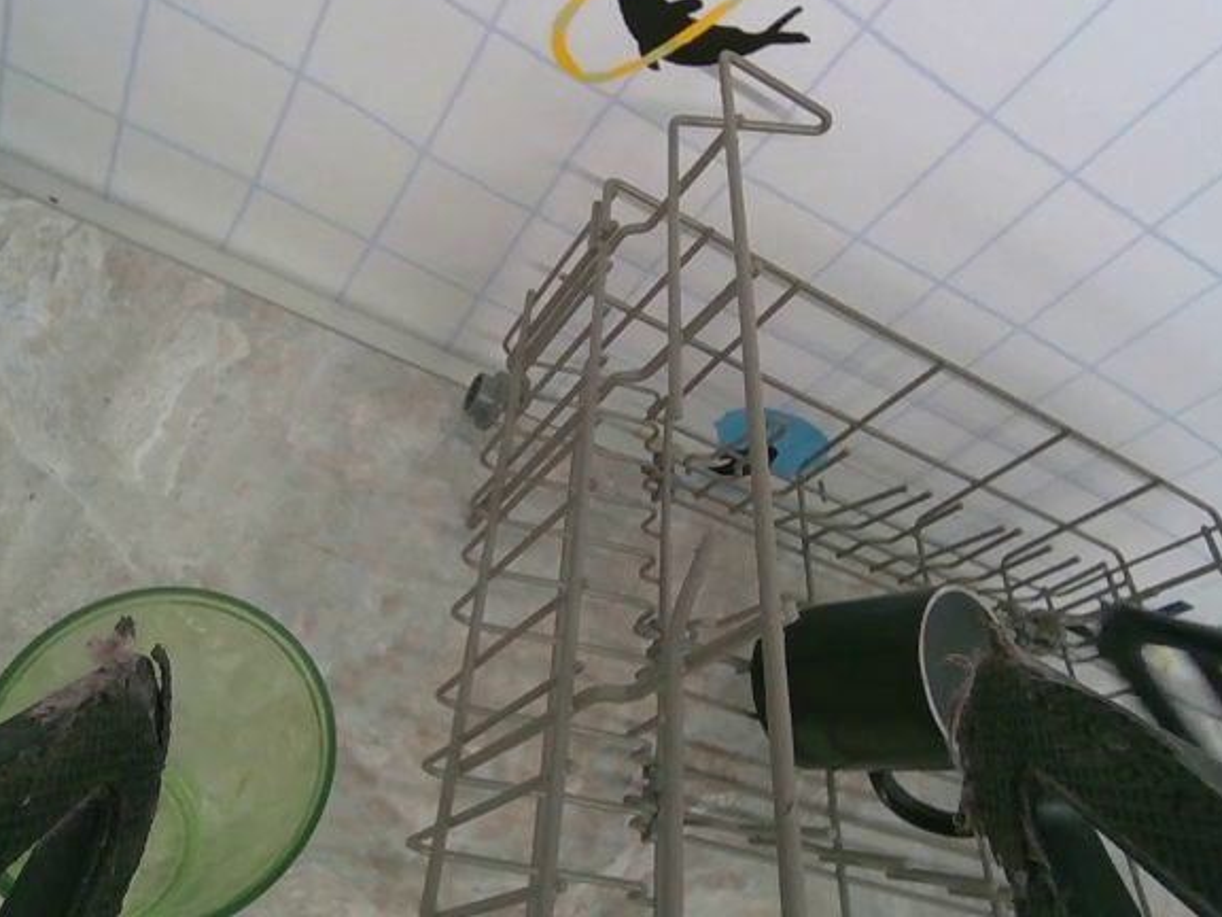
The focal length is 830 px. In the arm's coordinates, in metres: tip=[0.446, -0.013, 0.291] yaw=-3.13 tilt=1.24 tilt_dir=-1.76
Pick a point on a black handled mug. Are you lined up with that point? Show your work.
Black handled mug: pixel (879, 671)
Going straight down, the gripper lands at: (257, 905)
Gap right in the image ≈ 0.249 m
Gap up in the image ≈ 0.112 m
Image right, in the arm's axes = (cos(yaw), sin(yaw)) = (cos(-3.13), sin(-3.13)) = (-1.000, -0.012)
Image up, in the arm's axes = (-sin(yaw), cos(yaw)) = (0.012, -1.000)
Move = gap right · image right + gap up · image up = 0.249 · (-1.000, -0.012) + 0.112 · (0.012, -1.000) = (-0.248, -0.115) m
Goal = tip + move = (0.446, -0.013) + (-0.248, -0.115) = (0.198, -0.128) m
Length of the move = √((-0.248)² + (-0.115)²) = 0.273 m
Lined up (within 0.02 m)? 0.273 ≥ 0.02, so no
